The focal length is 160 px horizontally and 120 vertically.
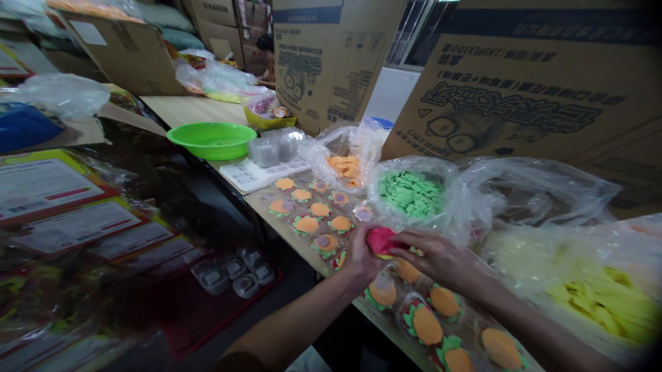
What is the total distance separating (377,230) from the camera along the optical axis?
31.5 cm

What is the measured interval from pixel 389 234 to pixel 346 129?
0.533 meters

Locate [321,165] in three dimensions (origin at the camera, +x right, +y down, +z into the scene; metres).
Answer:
(-0.007, -0.103, 0.613)

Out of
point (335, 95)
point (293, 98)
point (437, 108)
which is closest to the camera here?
point (437, 108)

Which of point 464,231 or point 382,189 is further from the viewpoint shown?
point 382,189

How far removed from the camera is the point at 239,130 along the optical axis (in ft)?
2.273

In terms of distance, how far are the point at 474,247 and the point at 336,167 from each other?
1.930ft

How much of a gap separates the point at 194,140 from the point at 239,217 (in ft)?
2.339

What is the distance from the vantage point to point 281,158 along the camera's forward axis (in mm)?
642

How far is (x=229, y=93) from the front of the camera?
1293 millimetres

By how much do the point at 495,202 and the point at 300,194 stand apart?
0.573m

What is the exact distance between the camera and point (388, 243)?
29.7 cm

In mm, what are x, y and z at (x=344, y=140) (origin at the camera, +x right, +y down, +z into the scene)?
(84, -240, 650)

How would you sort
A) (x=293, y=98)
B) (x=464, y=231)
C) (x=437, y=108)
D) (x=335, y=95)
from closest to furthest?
(x=464, y=231), (x=437, y=108), (x=335, y=95), (x=293, y=98)

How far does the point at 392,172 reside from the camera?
658 millimetres

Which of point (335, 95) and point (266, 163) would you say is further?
point (335, 95)

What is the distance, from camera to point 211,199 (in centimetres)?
128.8

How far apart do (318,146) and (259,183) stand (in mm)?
318

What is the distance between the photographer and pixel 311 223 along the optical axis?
0.432m

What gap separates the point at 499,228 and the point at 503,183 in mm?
188

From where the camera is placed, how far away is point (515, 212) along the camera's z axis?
1.573 feet

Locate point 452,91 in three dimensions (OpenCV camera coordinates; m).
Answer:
(0.363, -0.351, 0.453)
